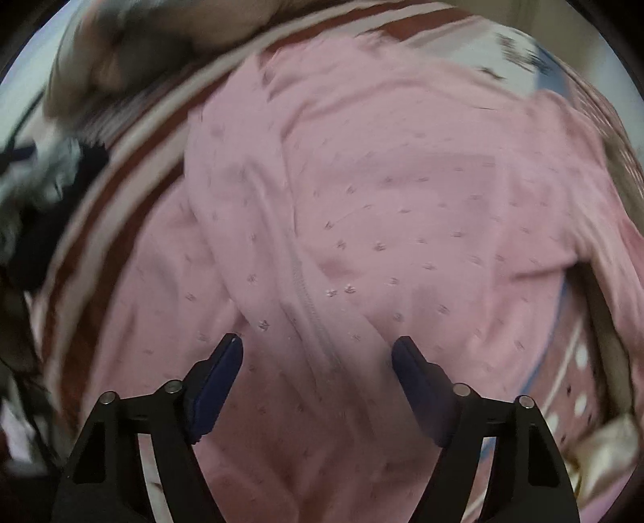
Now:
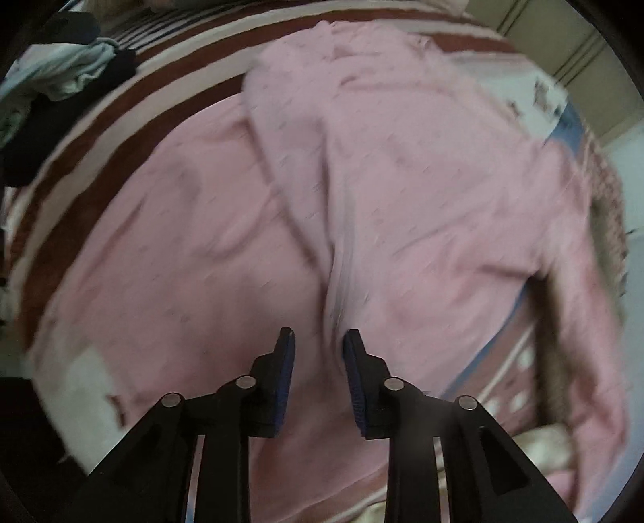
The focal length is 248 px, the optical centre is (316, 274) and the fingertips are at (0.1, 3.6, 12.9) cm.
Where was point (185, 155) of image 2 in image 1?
[160, 246]
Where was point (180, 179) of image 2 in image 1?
[161, 273]
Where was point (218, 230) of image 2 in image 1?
[205, 323]
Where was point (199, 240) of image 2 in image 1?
[190, 336]
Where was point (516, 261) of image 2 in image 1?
[550, 253]
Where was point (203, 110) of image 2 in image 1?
[167, 191]
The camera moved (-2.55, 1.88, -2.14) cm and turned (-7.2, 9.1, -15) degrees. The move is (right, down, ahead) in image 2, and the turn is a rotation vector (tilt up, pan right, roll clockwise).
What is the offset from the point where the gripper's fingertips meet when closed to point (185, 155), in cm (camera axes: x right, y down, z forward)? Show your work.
Same point in image 1: (160, 246)
Lens distortion: large, but it has little effect on this depth
Corrected for the turn = (160, 246) rotated by (7.2, -9.1, 15) degrees = (111, 156)
Shift in x = 111 - 185 = -74 px
Pixels from centre = 111 - 316 = -205 px
Depth = (focal length * move right - pixels from centre * move ahead) / shift = (248 * (-2.55) - (-205) * (-2.14)) / (-74) = (-632.4 - 438.7) / (-74) = -1071.1 / (-74) = 14.5 cm
Right of the camera: about -9.4 cm
Down from the camera: about -8.5 cm
From the fingertips = (right, down, depth) - fingertips = (-9.4, -8.5, 14.5) - (0.1, 3.6, 12.9) = (-9.5, -12.1, 1.6) cm
Is that point where the fingertips would close? no
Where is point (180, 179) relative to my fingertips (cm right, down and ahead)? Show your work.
Same point in image 1: (161, 273)
Lens distortion: large, but it has little effect on this depth
Corrected for the turn = (161, 273) rotated by (7.2, -9.1, 15) degrees = (107, 188)
Shift in x = 107 - 180 = -73 px
Pixels from centre = 107 - 316 = -209 px
Depth = (focal length * move right - pixels from centre * move ahead) / shift = (248 * (-2.55) - (-209) * (-2.14)) / (-73) = (-632.4 - 447.26) / (-73) = -1079.66 / (-73) = 14.8 cm
Right of the camera: about -9.7 cm
Down from the camera: about -6.7 cm
From the fingertips = (right, down, depth) - fingertips = (-9.7, -6.7, 14.8) - (0.1, 3.6, 12.9) = (-9.8, -10.3, 1.9) cm
Is that point where the fingertips would close? no
